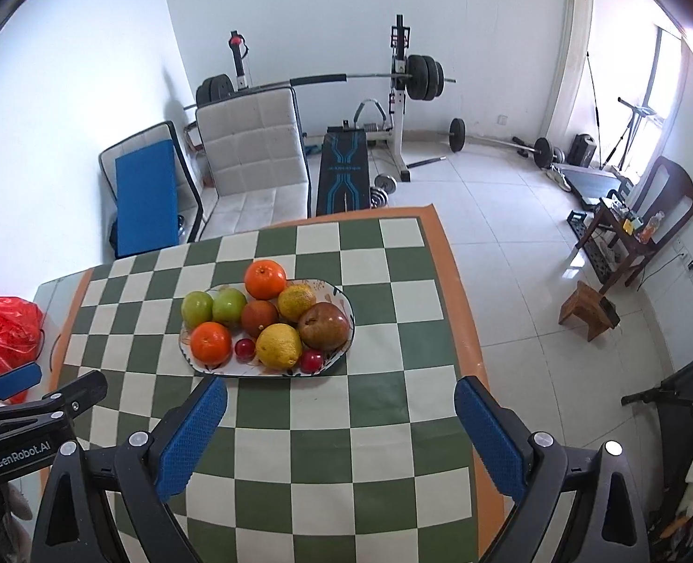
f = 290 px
Is the spot at (x=442, y=505) more than 60 cm from where the picture was taken? Yes or no?
no
which one is more distant the spot at (x=563, y=154) or the spot at (x=426, y=371)
Tell me briefly.
the spot at (x=563, y=154)
The spot at (x=494, y=146) or the spot at (x=496, y=426), which one's closer? Tell me briefly.
The spot at (x=496, y=426) is closest.
How far apart are the spot at (x=496, y=426) and the spot at (x=241, y=70) in real space, point to point, in cm? Tell me briefly.
Roughly 196 cm in a straight line.
Depth to the spot at (x=241, y=70), please. Give it in cm. Tell me briefly.
It's 133 cm away.
what depth is the spot at (x=260, y=200) at
Give it in cm. Tell me briefly.
108 cm, roughly.
Estimate the true distance between the spot at (x=442, y=505) and the spot at (x=426, y=371). Give it in cm. Tell me briefly.
19 cm or so.
